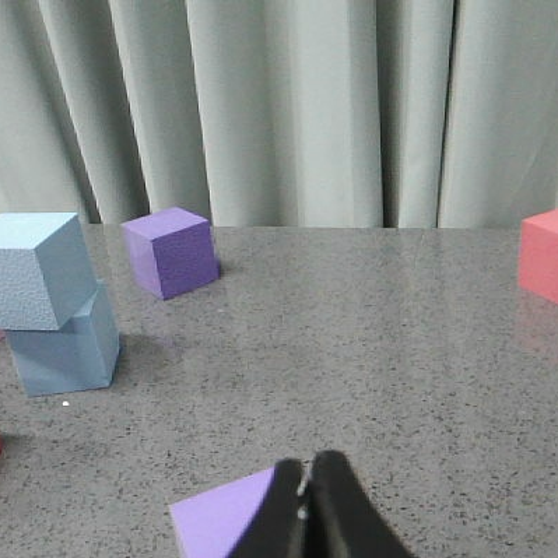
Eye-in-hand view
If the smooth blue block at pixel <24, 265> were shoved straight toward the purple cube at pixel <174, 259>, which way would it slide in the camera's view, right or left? right
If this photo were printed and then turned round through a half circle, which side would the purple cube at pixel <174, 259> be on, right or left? right
